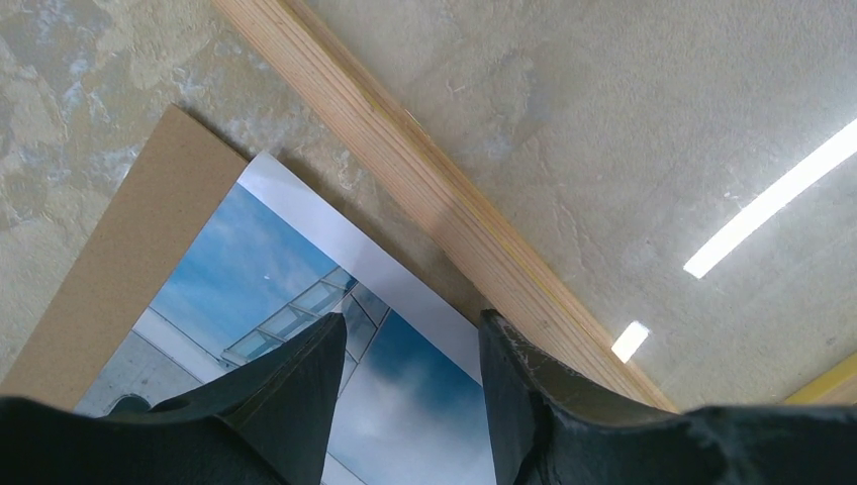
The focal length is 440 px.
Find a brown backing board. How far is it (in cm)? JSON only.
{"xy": [186, 171], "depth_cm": 15.3}
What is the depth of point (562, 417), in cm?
6.3
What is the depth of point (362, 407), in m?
0.160
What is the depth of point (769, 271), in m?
0.142
